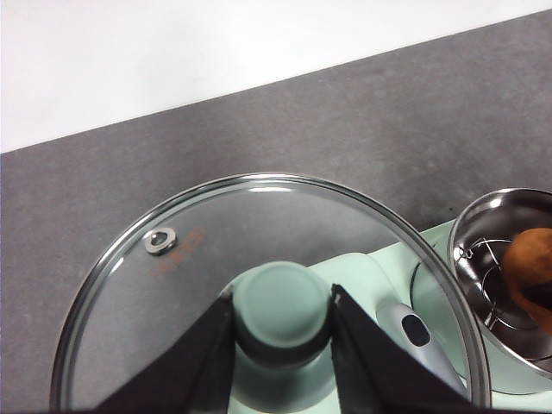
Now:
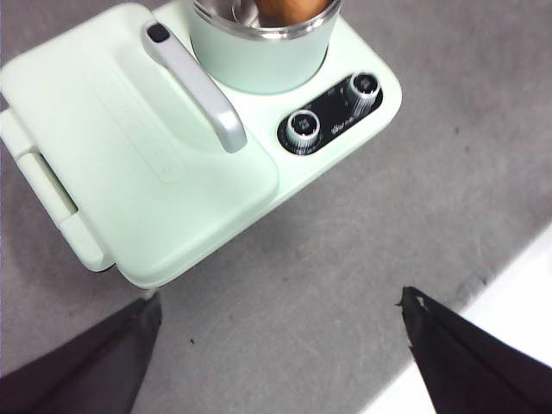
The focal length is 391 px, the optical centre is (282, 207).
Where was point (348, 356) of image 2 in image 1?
out of view
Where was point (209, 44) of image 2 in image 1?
hidden
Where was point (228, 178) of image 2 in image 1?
out of view
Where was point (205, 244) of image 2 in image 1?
out of view
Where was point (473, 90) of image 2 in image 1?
out of view
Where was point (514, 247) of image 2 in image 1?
out of view
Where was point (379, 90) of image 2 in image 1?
out of view
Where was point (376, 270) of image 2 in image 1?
out of view
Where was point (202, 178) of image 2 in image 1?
out of view
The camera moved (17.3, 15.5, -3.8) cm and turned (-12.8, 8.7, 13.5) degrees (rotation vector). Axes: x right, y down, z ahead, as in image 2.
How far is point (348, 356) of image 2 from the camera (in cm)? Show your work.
Same point in image 1: out of view, so can't triangulate
Depth by eye: about 39.8 cm
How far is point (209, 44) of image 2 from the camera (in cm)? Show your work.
Same point in image 1: hidden, so can't triangulate
Depth by eye: about 37.3 cm
